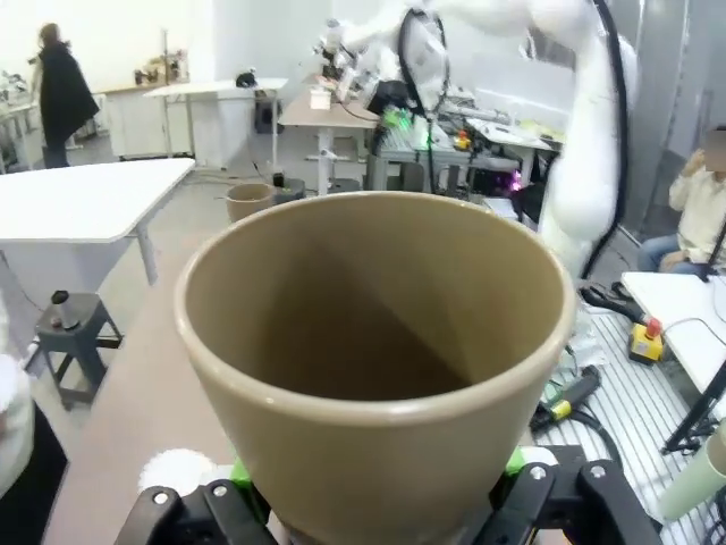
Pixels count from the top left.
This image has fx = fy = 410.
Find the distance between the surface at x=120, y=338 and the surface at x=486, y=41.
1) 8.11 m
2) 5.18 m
2
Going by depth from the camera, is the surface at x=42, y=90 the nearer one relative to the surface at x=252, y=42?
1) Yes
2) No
1
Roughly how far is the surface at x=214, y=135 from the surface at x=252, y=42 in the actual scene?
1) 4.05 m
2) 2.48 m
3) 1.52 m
3
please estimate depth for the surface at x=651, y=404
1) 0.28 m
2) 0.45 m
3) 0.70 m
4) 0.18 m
3
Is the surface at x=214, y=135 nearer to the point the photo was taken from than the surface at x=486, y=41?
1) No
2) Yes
2
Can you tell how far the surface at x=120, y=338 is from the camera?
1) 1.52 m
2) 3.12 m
1
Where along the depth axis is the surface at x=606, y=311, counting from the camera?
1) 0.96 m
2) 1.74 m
1
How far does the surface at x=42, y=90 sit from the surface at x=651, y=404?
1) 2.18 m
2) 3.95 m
2
